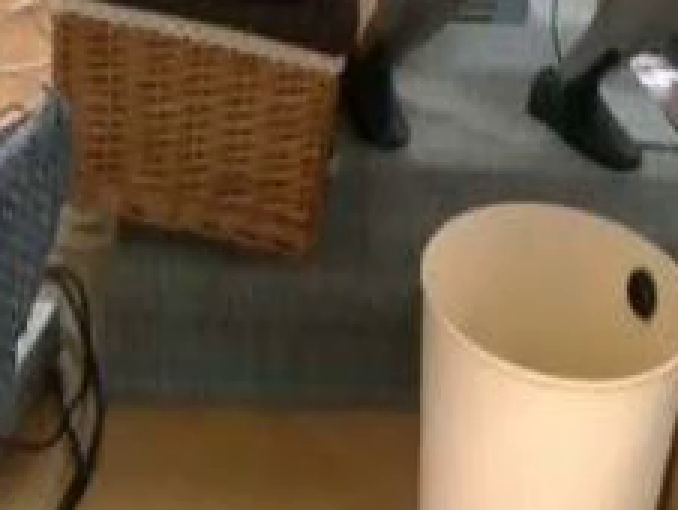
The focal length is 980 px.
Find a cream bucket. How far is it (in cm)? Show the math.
Pixel: (550, 436)
Endpoints: (418, 448), (673, 448)
Apparent size = 673 - 418 = 255 px
True size: about 19.9 cm
Distance from the camera = focal length * true size / apparent size = 980 * 19.9 / 255 = 76.5 cm
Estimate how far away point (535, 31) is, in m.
1.745
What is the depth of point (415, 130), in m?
1.378
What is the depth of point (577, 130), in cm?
138.4
